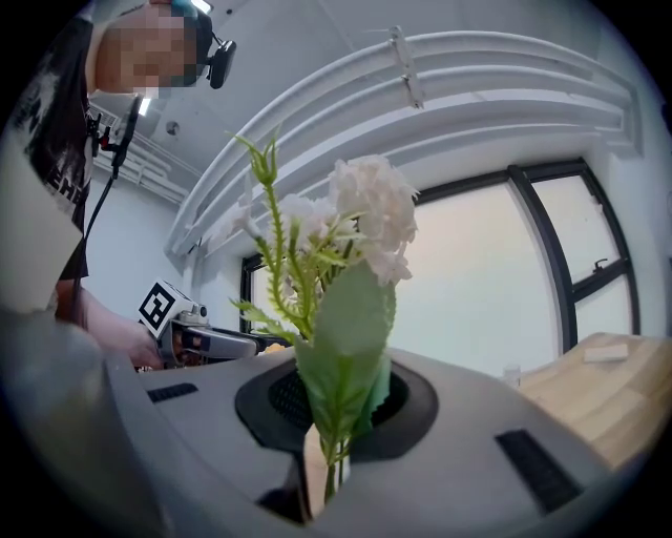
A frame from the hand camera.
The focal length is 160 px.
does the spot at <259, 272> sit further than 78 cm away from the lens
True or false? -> true
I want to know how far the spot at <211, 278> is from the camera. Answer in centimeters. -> 151.4 cm
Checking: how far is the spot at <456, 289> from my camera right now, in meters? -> 0.795 m
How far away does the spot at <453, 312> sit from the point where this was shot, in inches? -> 30.6 in
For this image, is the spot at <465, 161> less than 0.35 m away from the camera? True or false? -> false
